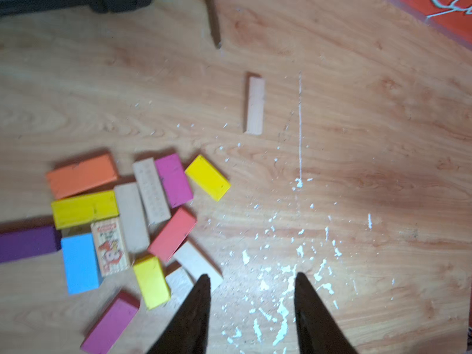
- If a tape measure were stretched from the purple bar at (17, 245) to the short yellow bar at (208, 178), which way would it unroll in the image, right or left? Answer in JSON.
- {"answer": "right"}
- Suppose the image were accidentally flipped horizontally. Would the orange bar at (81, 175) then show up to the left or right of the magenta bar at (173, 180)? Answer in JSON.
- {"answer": "right"}
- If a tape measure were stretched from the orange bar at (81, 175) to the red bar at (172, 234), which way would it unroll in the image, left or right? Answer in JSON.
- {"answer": "right"}
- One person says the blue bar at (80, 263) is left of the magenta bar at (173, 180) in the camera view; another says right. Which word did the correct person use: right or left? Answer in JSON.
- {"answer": "left"}
